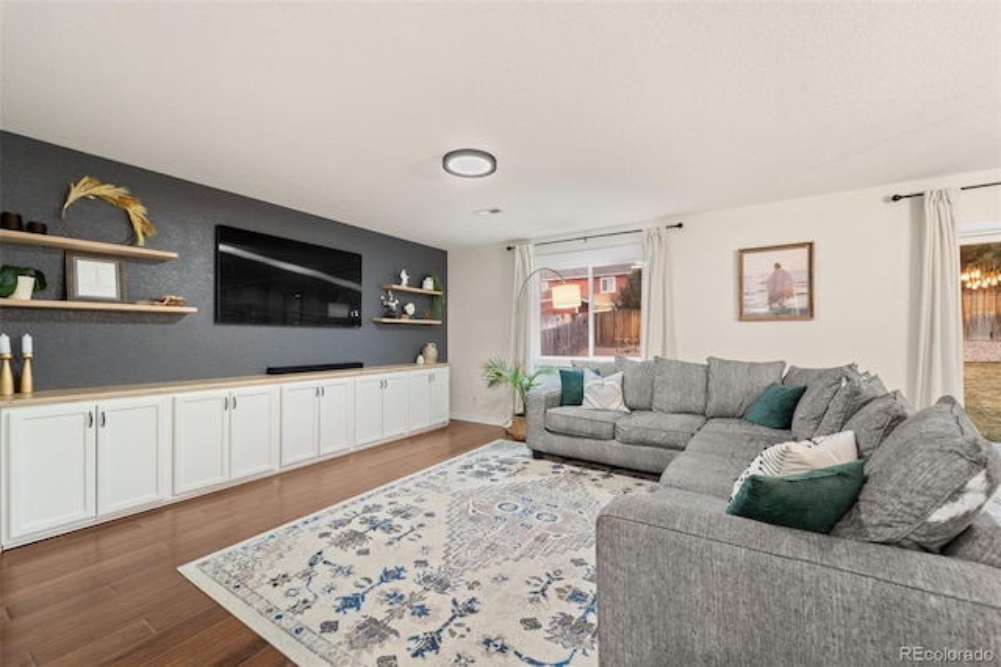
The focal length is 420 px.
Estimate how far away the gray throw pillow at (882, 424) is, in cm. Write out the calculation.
Opposite edges: (908, 403), (858, 454)
Actual size ≈ 27.3 cm
Size in pixels = √((908 - 858)² + (454 - 403)²) = 71 px
Depth = focal length × actual size / size in pixels = 420 × 27.3 / 71 = 161.5 cm
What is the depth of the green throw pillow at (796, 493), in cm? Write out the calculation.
Opposite edges: (727, 511), (860, 493)
Actual size ≈ 36.3 cm
Size in pixels = √((860 - 727)² + (511 - 493)²) = 134 px
Depth = focal length × actual size / size in pixels = 420 × 36.3 / 134 = 113.8 cm
